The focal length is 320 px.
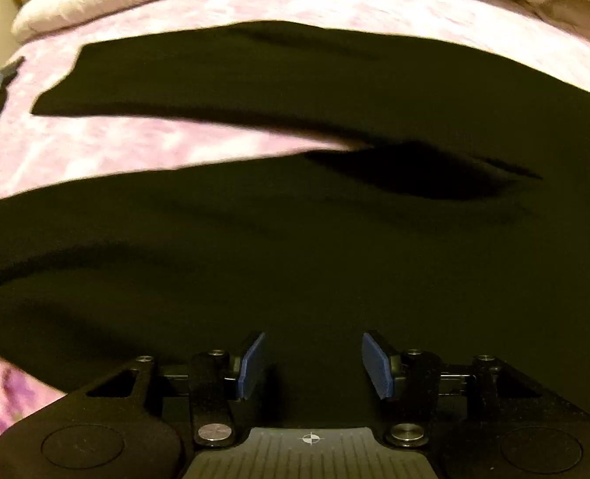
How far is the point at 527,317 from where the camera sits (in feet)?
0.601

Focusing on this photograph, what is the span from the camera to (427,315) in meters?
0.193

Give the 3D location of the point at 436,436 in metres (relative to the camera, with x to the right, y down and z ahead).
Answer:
(0.028, 0.039, 0.053)

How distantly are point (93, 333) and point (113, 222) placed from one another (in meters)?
0.095

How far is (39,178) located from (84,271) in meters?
0.182

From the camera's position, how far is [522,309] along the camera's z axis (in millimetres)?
186

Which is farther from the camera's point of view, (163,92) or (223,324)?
(163,92)

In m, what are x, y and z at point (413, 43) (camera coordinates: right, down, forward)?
(0.135, -0.233, 0.318)

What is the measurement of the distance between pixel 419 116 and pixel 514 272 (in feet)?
0.509

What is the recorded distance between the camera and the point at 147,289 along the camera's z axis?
223 mm

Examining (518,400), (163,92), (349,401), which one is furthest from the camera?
(163,92)

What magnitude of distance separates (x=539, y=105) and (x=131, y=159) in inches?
17.02

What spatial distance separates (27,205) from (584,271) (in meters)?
0.554

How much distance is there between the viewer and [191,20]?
41.9 cm

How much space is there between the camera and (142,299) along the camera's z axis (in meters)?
0.220

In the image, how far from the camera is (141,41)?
0.407m

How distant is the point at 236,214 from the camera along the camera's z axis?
23.8 cm

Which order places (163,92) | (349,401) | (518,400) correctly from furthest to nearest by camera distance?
(163,92)
(349,401)
(518,400)

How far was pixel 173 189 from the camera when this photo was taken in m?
0.258

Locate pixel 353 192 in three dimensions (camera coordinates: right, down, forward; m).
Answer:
(0.042, -0.034, 0.235)

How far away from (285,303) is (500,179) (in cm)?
19.4

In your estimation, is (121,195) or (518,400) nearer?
(518,400)

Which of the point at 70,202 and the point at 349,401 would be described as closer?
the point at 349,401
